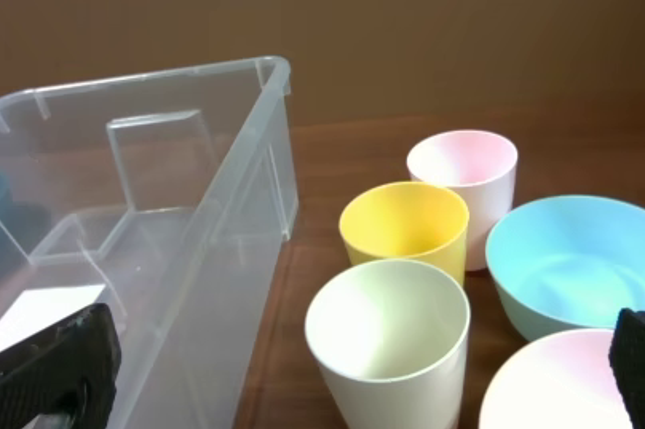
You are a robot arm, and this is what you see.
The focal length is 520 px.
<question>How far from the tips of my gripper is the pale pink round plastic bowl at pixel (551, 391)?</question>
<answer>Around 20.6 cm, I'd say.</answer>
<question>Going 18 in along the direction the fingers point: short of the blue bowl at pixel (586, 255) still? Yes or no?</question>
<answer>no</answer>
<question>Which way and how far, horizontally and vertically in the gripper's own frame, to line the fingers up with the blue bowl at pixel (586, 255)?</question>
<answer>Move 14.5 cm to the right and 15.3 cm down.</answer>
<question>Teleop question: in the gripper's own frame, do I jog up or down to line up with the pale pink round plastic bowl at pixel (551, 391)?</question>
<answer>You'd move down.</answer>
